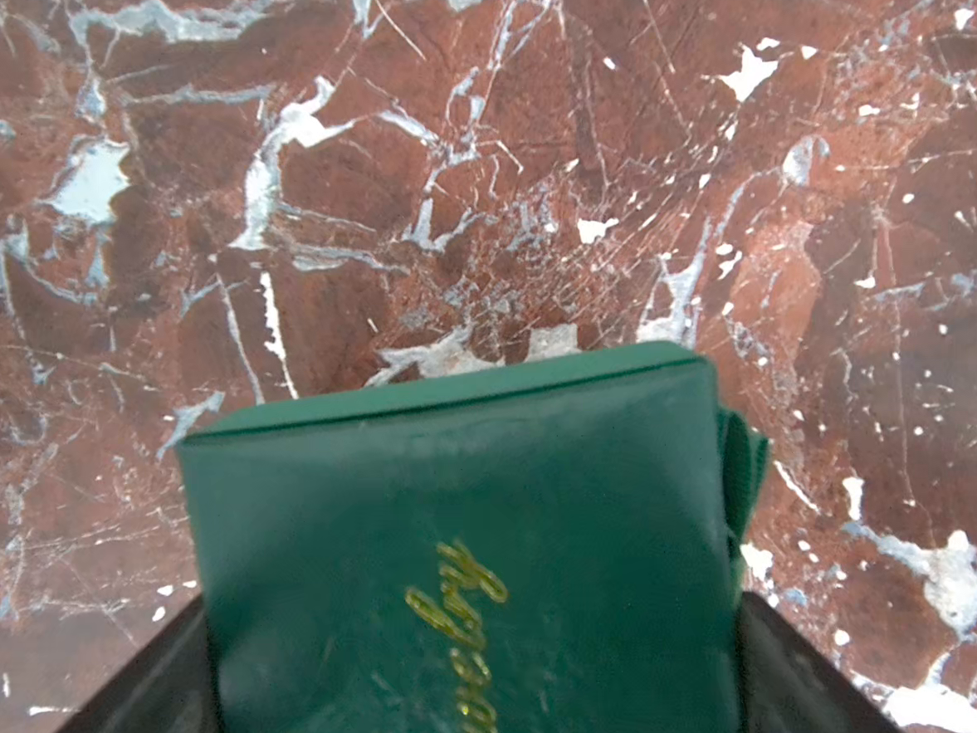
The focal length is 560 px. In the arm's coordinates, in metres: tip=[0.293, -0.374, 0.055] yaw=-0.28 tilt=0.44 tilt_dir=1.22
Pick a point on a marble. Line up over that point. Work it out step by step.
Marble: pixel (243, 109)
Spot straight below the gripper: (481, 519)
Offset right in the image: about -0.056 m
Offset up in the image: about 0.093 m
Image right, in the arm's axes = (cos(yaw), sin(yaw)) = (cos(-0.28), sin(-0.28)) = (0.961, -0.276)
Image up, in the arm's axes = (-sin(yaw), cos(yaw)) = (0.276, 0.961)
Move = offset right * image right + offset up * image up = -0.056 * (0.961, -0.276) + 0.093 * (0.276, 0.961) = (-0.028, 0.105) m
New position = tip + move = (0.293, -0.374) + (-0.028, 0.105) = (0.265, -0.269) m
Distance to move = sqrt((-0.028)^2 + 0.105^2) = 0.109 m
Lined up before moving (within 0.02 m)? 0.109 >= 0.02, so no
